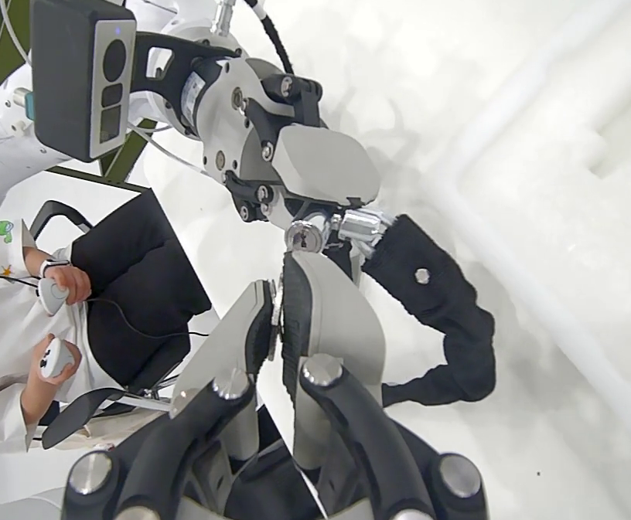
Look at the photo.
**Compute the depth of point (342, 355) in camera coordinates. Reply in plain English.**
Close to 9.6 centimeters.

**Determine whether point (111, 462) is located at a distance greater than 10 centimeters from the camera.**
No.

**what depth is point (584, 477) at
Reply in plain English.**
Point (584, 477) sits about 21.9 centimeters away.

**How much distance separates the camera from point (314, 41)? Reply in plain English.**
The camera is 37.7 centimeters from point (314, 41).

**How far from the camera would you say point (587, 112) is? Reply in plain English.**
20.5 centimeters.

